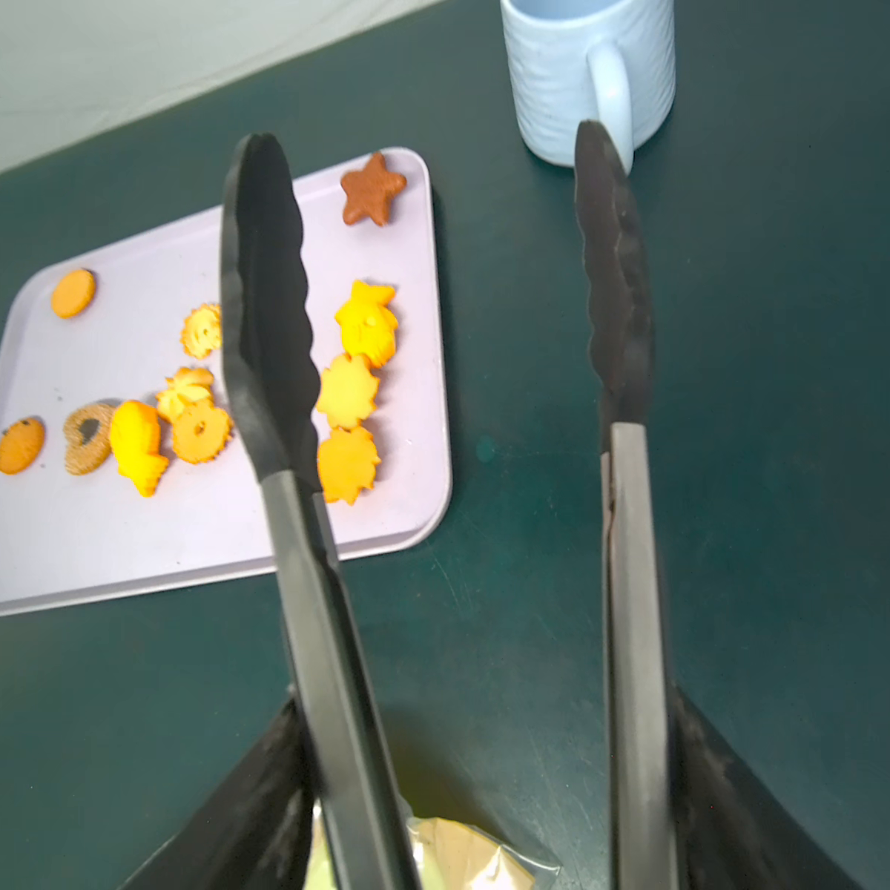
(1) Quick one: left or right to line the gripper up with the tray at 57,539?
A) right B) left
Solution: B
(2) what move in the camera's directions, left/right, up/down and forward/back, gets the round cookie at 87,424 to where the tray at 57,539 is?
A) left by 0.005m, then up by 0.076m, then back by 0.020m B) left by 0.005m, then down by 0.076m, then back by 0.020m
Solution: B
